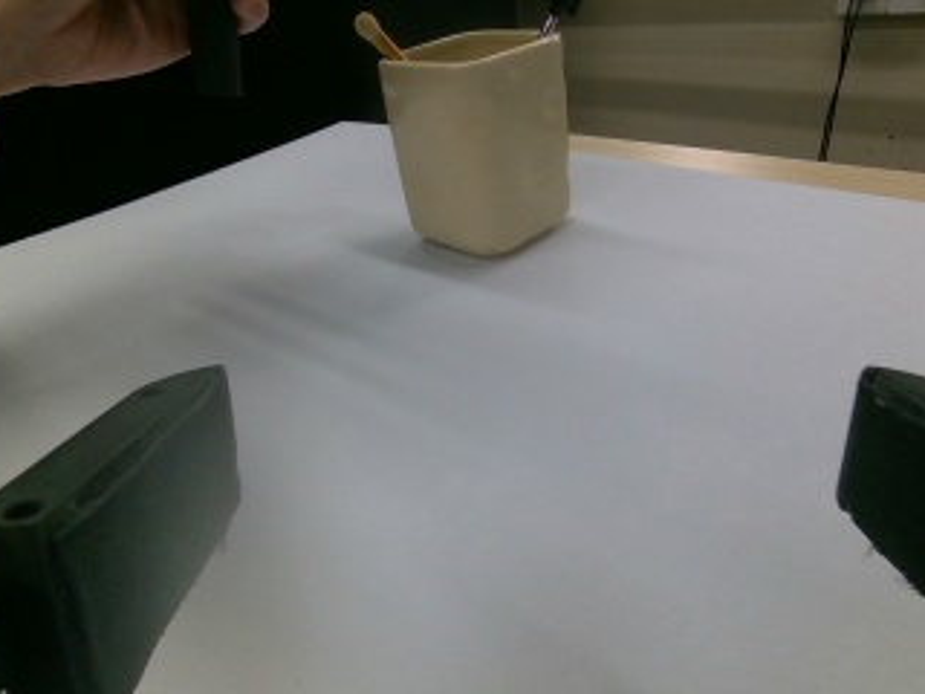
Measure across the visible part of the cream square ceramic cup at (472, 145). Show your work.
True span: about 9.7 cm
Edges: (398, 159), (566, 128)
Span in the image = sqrt((566 - 398)^2 + (159 - 128)^2) = 171 px
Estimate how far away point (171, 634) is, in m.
0.190
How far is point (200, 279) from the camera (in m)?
0.405
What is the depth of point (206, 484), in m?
0.080
